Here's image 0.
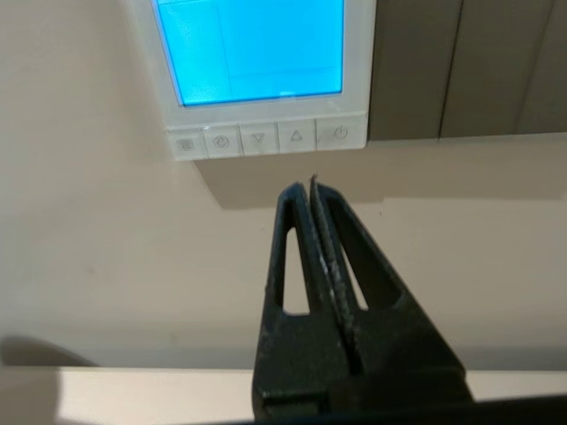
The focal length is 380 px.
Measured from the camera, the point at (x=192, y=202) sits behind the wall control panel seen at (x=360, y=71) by 5.9 centimeters.
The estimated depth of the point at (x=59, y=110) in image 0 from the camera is 16.1 centimeters.
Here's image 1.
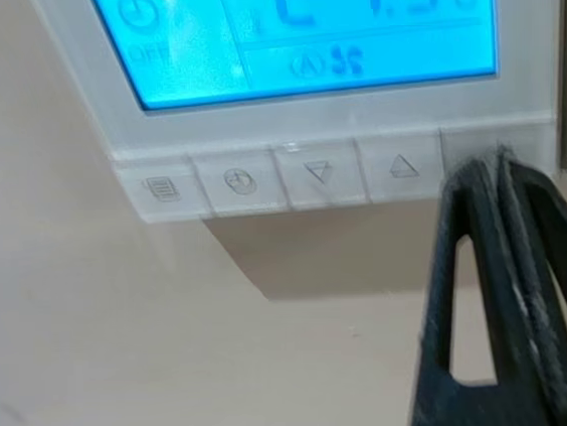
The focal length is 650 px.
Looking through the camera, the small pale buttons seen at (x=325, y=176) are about 11.7 centimeters away.
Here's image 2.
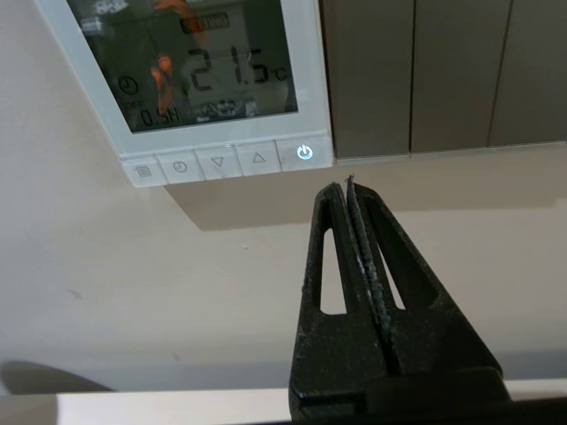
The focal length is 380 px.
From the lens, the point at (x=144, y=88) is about 12.7 centimeters away.
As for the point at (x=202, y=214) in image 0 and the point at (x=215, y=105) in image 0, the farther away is the point at (x=202, y=214) in image 0.
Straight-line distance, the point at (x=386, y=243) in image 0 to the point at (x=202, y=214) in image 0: 10.1 centimeters.
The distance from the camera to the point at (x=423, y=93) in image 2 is 12.2 centimeters.
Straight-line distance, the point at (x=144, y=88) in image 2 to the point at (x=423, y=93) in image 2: 9.2 centimeters.
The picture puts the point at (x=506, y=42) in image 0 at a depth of 13.0 centimeters.
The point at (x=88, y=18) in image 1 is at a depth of 10.6 centimeters.
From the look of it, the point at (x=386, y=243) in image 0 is 21.0 centimeters from the camera.
